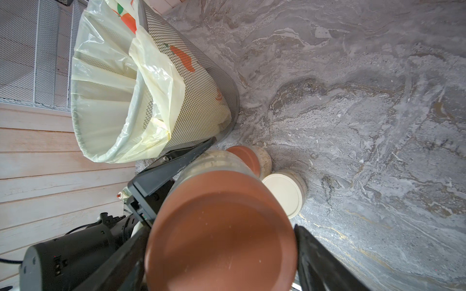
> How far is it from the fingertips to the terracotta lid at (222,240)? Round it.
2 cm
